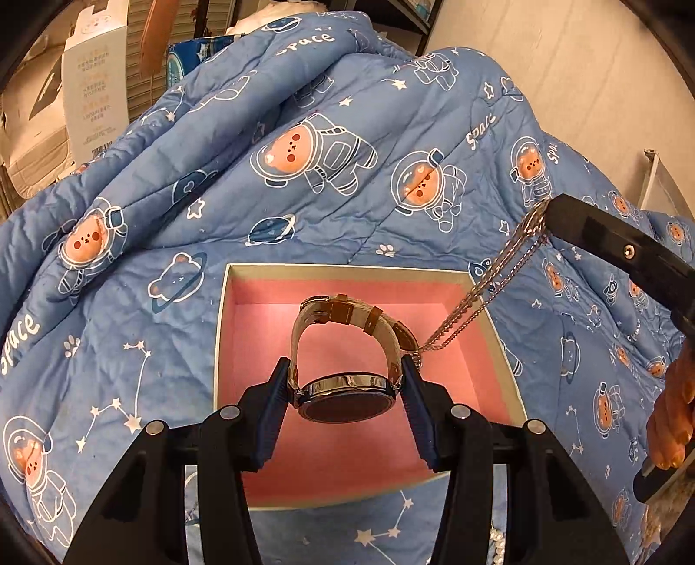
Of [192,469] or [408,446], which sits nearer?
[192,469]

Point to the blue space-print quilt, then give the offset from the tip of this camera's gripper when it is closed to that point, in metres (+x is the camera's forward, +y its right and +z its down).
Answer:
(304, 165), offset (0.083, -0.037, -0.146)

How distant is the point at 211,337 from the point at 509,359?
27.6 centimetres

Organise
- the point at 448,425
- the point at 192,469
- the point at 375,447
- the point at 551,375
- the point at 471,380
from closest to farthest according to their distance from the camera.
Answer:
1. the point at 448,425
2. the point at 192,469
3. the point at 375,447
4. the point at 471,380
5. the point at 551,375

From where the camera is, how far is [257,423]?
0.072 metres

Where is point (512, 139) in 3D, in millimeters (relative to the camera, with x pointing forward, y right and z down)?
(266, 226, -208)

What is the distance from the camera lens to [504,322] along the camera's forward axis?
0.263 meters

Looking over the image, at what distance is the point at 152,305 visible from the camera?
0.563 ft

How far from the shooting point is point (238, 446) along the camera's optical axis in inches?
2.52

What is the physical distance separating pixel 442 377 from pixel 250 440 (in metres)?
0.180

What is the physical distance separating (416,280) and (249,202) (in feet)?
0.531

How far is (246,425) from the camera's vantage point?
0.071 m

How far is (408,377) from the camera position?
0.329 feet

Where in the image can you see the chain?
(482, 296)

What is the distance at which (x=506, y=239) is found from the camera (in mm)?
328

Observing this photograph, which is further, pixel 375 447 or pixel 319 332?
pixel 319 332

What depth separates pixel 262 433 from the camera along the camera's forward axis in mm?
71

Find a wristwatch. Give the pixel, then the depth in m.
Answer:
(348,393), 0.090 m

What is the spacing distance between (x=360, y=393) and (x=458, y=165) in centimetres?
28.2

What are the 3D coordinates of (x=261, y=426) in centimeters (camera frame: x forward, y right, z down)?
(7.2, -2.6, 4.1)
